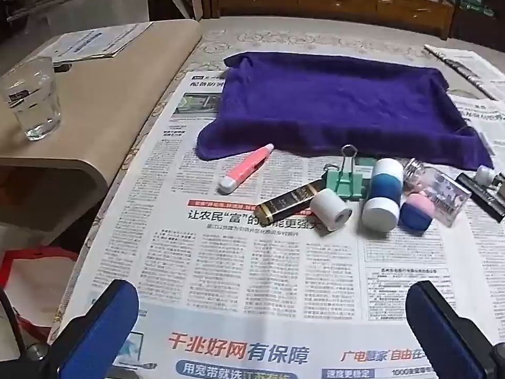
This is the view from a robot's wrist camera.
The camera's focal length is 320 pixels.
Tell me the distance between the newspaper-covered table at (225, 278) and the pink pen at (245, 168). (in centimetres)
The pink pen lies at a distance from the newspaper-covered table of about 12.8 centimeters.

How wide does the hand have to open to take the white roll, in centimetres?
The real-world width of the white roll is close to 4.0 centimeters.

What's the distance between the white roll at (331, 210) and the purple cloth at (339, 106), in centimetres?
Taking depth into account, the white roll and the purple cloth are 21.7 centimeters apart.

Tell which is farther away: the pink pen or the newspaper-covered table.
When the pink pen and the newspaper-covered table are compared by camera distance, the farther is the pink pen.

